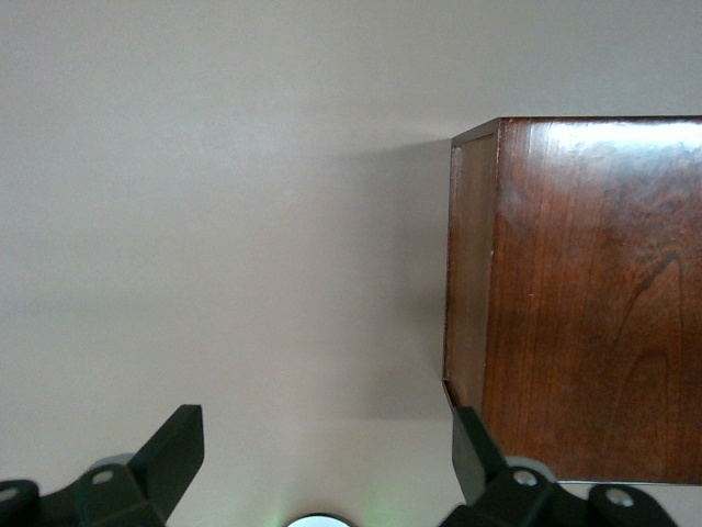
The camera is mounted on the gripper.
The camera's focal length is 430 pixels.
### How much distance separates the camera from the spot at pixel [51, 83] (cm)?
Around 56.2 centimeters.

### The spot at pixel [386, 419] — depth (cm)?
Around 64.7 centimeters.

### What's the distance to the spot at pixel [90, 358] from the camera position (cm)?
Around 64.4 centimeters.

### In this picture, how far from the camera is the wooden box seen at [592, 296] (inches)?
Around 14.9 inches.

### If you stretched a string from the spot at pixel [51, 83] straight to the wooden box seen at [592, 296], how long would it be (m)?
Around 0.699 meters.

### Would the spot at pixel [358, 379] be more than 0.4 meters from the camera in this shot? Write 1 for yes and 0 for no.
1

